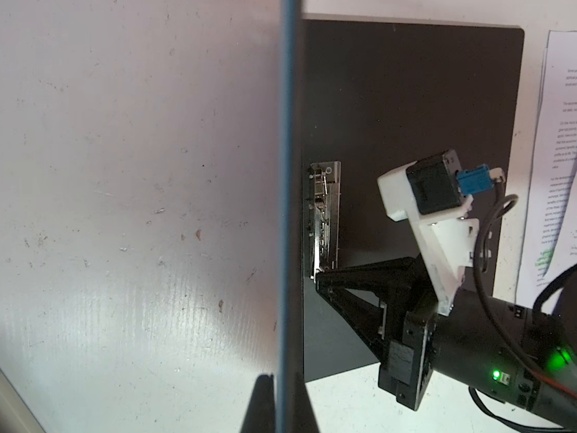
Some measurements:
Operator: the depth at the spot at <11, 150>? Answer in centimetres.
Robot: 21.8 centimetres
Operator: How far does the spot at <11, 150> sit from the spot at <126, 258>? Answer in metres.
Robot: 0.102 metres
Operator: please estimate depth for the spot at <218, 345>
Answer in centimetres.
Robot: 30.6 centimetres
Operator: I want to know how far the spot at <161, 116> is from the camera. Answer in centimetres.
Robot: 24.5 centimetres
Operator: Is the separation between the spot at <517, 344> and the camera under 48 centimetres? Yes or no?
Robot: Yes
